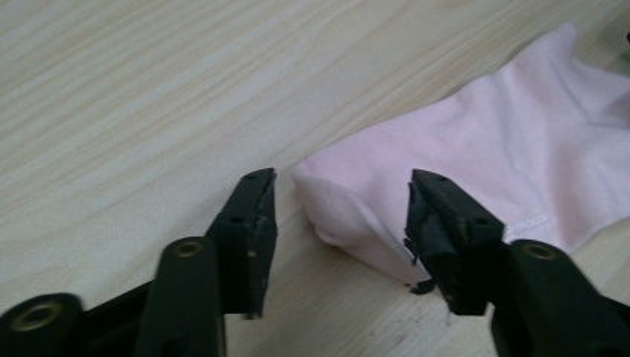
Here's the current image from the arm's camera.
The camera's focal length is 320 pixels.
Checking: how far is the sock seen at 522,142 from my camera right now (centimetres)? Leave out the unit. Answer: 14.2
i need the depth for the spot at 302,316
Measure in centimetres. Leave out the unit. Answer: 11.7
